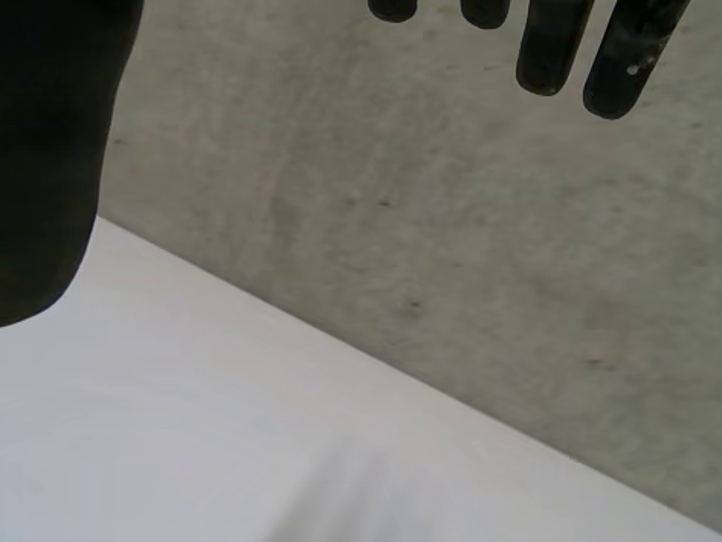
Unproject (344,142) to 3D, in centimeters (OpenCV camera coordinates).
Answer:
(-1.9, -14.4, 66.8)

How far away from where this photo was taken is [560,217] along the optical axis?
61.8 cm

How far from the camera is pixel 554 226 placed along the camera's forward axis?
62.2cm

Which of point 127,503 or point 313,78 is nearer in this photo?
point 127,503

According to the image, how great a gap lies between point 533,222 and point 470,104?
0.459ft

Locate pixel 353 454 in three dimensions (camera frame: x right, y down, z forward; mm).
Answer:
(-6, 151, 507)

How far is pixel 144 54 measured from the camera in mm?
715

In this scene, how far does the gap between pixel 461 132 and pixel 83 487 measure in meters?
0.469

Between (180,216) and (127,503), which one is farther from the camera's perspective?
(180,216)

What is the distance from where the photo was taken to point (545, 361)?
650 mm

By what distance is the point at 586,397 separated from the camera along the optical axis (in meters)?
0.644

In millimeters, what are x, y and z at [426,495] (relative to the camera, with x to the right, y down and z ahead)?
(53, 181, 494)

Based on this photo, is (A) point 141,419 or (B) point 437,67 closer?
(A) point 141,419

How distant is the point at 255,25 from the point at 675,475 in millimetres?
669

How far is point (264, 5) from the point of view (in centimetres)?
66.4

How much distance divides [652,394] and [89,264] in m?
0.599

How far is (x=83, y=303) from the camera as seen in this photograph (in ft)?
1.804

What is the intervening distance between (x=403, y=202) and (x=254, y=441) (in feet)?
1.015

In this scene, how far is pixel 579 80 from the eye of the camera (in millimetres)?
589

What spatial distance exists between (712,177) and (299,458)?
46.4 centimetres

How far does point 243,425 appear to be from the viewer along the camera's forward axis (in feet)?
1.591
